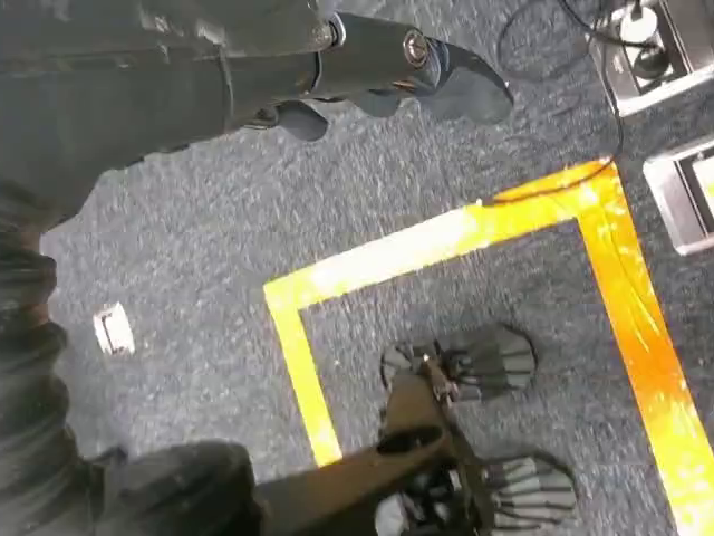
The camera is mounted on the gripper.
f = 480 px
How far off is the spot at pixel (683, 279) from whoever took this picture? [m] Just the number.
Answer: 0.535
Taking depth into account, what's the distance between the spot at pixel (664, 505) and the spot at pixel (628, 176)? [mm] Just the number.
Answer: 419
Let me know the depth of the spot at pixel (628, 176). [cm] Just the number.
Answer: 55.2
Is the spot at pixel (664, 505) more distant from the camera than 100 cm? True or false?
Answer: False
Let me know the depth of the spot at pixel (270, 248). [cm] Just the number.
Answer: 84.9
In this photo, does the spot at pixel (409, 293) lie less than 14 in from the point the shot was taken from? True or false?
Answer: False
